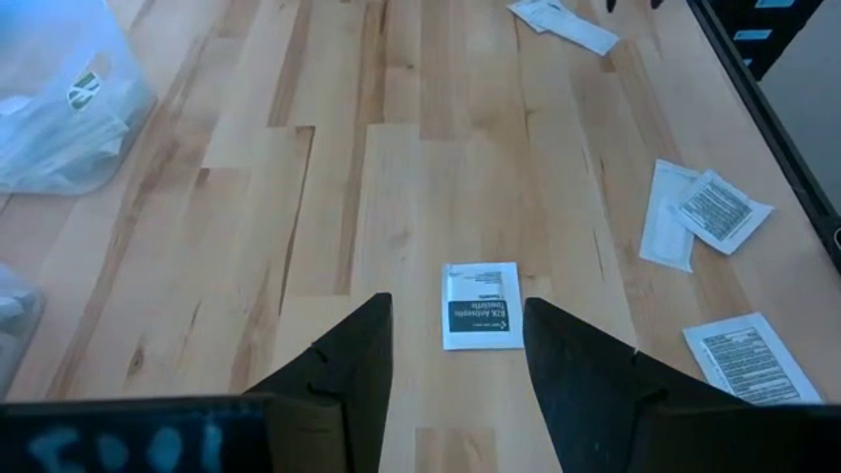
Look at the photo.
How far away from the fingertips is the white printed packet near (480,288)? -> Around 16.6 cm
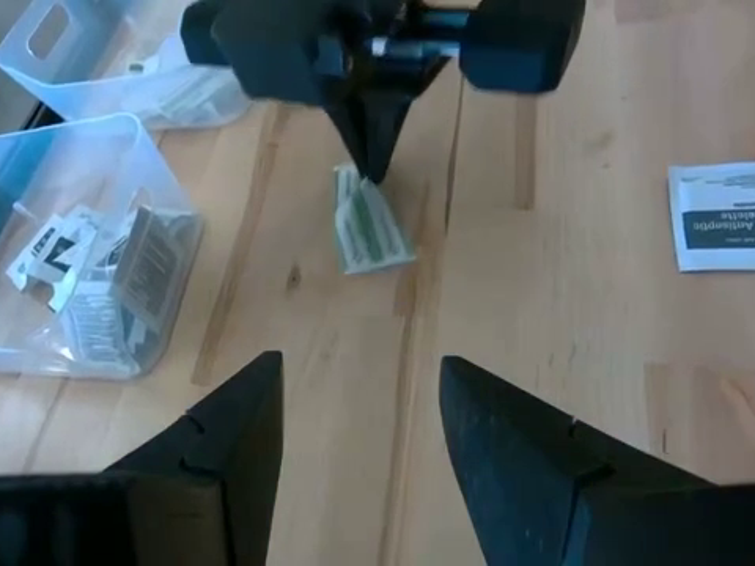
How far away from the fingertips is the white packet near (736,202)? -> Around 22.1 cm
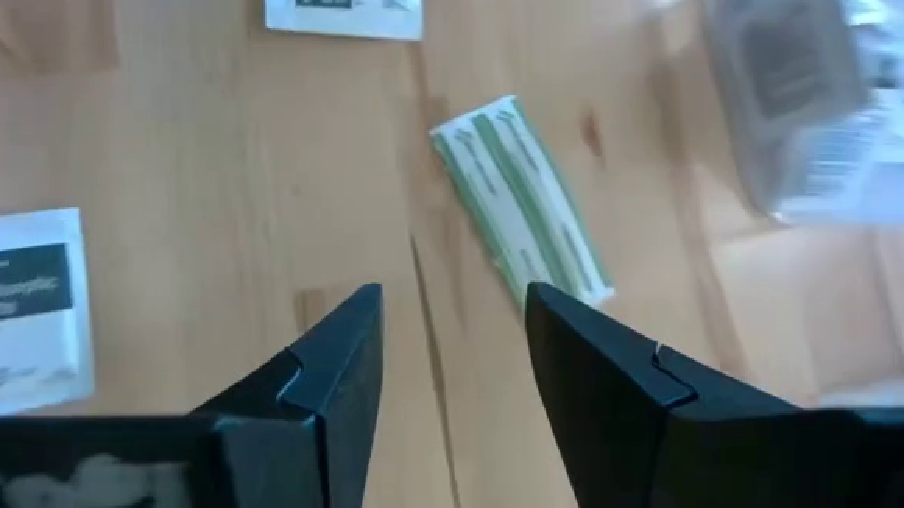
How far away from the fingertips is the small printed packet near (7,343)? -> Around 13.4 cm
